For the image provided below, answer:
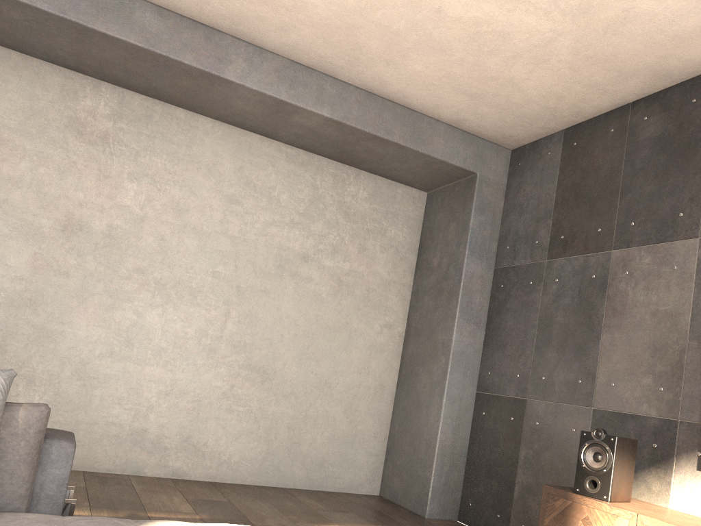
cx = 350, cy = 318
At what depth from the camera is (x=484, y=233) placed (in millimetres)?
4908

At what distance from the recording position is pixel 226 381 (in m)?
4.71

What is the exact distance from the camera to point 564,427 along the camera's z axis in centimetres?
396

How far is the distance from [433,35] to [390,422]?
3.12 metres

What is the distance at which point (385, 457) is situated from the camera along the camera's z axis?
5299 millimetres

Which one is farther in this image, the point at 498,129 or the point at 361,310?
the point at 361,310

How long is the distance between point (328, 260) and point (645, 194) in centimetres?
245

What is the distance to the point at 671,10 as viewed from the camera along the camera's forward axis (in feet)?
10.1

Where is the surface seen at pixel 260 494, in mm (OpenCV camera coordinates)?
(-665, 1302, 4466)

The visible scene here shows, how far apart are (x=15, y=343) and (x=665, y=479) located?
4107mm

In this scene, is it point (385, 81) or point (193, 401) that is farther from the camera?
point (193, 401)

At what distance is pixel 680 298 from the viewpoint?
3.40m

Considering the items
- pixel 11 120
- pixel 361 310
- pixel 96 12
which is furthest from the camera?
pixel 361 310

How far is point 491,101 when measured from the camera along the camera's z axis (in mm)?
4305

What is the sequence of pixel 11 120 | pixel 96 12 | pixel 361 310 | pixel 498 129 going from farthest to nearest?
pixel 361 310
pixel 498 129
pixel 11 120
pixel 96 12

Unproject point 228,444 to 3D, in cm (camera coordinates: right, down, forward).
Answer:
(-95, 98, 470)

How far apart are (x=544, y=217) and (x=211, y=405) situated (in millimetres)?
2900

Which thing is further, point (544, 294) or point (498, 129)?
point (498, 129)

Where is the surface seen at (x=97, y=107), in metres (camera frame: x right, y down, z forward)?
(-1.82, -1.52, 4.34)

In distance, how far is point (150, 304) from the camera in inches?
176

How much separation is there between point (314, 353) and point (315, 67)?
2197mm

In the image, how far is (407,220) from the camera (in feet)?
17.9

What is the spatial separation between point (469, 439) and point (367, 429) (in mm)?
906
